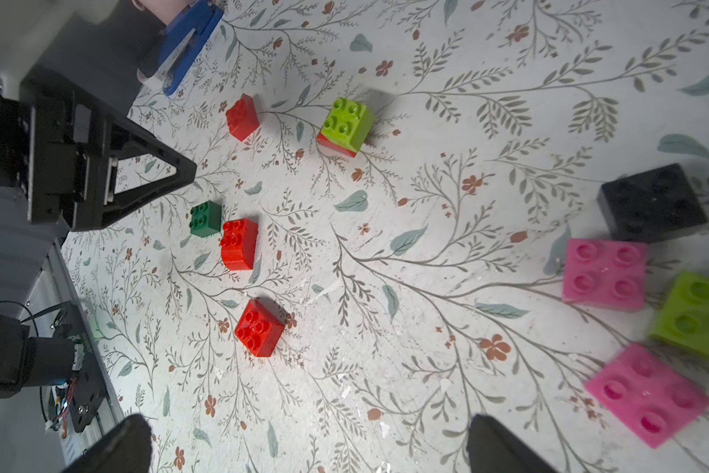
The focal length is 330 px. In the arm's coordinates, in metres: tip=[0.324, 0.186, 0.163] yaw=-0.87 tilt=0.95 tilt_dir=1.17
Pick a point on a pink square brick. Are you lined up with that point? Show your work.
Pink square brick: pixel (604, 274)
Going straight down, the gripper lands at: (439, 402)
Error right in the image ~ 0.096 m
Error up in the image ~ 0.062 m
Image right, in the arm's axes = (cos(yaw), sin(yaw)) = (cos(-0.87), sin(-0.87)) = (0.645, -0.764)
Image up, in the arm's axes = (-sin(yaw), cos(yaw)) = (0.764, 0.645)
Move = error right * image right + error up * image up = 0.096 * (0.645, -0.764) + 0.062 * (0.764, 0.645) = (0.109, -0.033) m
Goal = tip + move = (0.324, 0.186) + (0.109, -0.033) = (0.433, 0.153) m
Distance to move = sqrt(0.109**2 + (-0.033)**2) = 0.114 m
Lined up (within 0.02 m)? 0.114 >= 0.02, so no
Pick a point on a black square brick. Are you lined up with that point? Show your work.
Black square brick: pixel (653, 202)
Going straight down, the gripper lands at: (439, 402)
Error right in the image ~ 0.122 m
Error up in the image ~ 0.093 m
Image right, in the arm's axes = (cos(yaw), sin(yaw)) = (cos(-0.87), sin(-0.87)) = (0.645, -0.764)
Image up, in the arm's axes = (-sin(yaw), cos(yaw)) = (0.764, 0.645)
Move = error right * image right + error up * image up = 0.122 * (0.645, -0.764) + 0.093 * (0.764, 0.645) = (0.150, -0.033) m
Goal = tip + move = (0.324, 0.186) + (0.150, -0.033) = (0.474, 0.153) m
Distance to move = sqrt(0.150**2 + (-0.033)**2) = 0.154 m
Lined up (within 0.02 m)? 0.154 >= 0.02, so no
